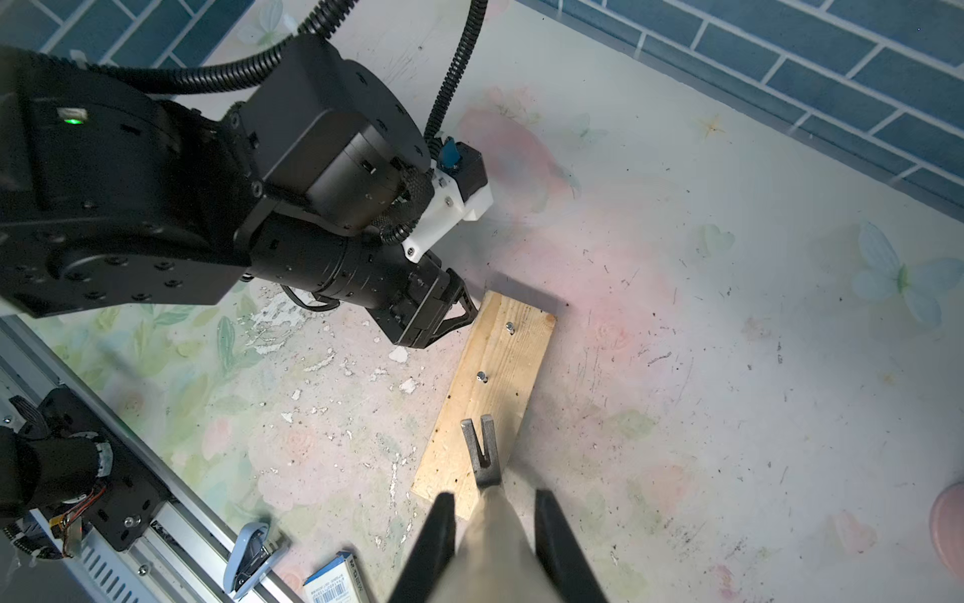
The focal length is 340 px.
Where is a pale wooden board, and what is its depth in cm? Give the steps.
Location: (497, 353)
Endpoints: (448, 393), (521, 420)
Apparent size = sqrt((521 - 448)**2 + (420 - 393)**2) = 78 px
Real size ~ 7.7 cm
Depth = focal length * real size / apparent size = 340 * 7.7 / 78 = 33.6 cm
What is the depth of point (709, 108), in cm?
42.1
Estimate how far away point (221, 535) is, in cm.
37.3
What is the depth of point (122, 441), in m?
0.400
